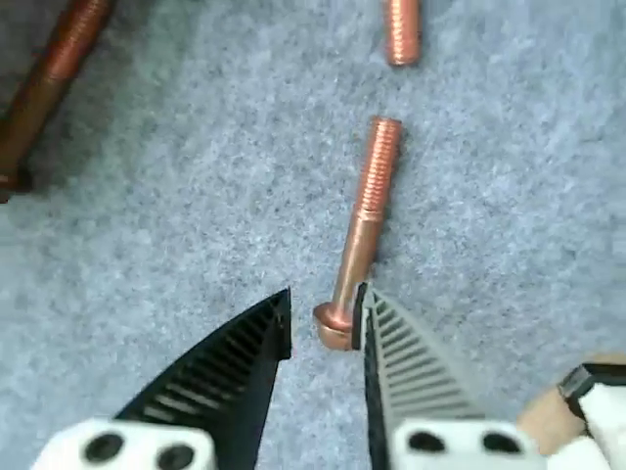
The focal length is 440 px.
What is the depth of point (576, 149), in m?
0.131
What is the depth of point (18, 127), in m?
0.129
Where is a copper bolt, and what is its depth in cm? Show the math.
Position in the image: (360, 230)
Edge pixels: (328, 347), (388, 119)
Span in pixels = √((388 - 328)² + (347 - 119)²) = 236 px
Actual span ≈ 7.7 cm
Depth = focal length · actual span / span in pixels = 440 · 7.7 / 236 = 14.4 cm
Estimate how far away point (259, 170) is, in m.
0.137
